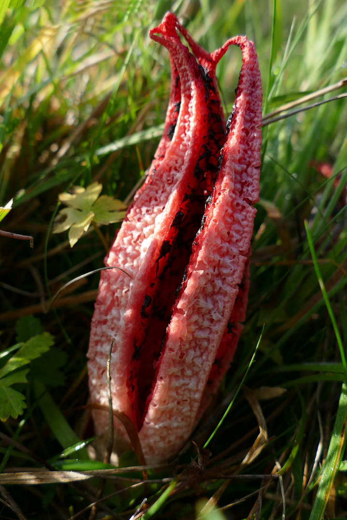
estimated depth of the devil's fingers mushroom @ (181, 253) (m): 0.093
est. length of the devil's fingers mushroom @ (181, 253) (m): 0.078
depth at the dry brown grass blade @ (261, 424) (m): 0.098
